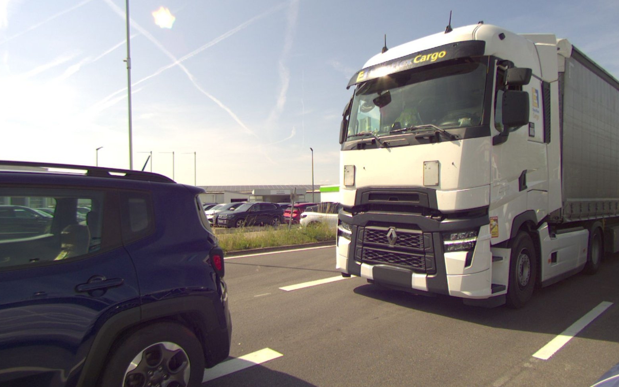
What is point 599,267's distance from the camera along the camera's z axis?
7.95 m

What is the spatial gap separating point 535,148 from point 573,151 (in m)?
1.70

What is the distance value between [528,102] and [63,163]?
4850mm

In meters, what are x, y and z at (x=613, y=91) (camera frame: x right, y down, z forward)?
(6.35, -2.05, 8.60)

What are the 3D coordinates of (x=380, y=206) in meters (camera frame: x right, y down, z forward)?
(1.03, 0.19, 5.78)

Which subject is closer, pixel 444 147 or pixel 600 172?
pixel 444 147

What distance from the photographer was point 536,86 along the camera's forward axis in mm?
5775

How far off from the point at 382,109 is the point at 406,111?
16.0 inches

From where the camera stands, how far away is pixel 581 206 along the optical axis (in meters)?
7.14

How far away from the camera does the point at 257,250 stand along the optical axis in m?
10.4

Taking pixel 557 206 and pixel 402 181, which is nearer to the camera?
pixel 402 181

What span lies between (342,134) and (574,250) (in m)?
4.30

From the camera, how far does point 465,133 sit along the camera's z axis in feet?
15.9

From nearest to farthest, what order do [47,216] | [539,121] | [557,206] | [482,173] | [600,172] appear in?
[47,216]
[482,173]
[539,121]
[557,206]
[600,172]

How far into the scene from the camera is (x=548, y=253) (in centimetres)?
605

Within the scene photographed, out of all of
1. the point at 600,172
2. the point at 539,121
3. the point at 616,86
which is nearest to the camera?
the point at 539,121

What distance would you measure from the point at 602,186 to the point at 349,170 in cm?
546

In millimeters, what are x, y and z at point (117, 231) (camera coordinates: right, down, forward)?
(-1189, 225, 2366)

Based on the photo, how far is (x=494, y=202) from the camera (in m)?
4.87

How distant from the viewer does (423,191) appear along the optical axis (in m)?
5.16

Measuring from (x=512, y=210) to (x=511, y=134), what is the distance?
94 cm

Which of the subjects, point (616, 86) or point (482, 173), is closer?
point (482, 173)

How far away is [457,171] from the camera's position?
4894 mm
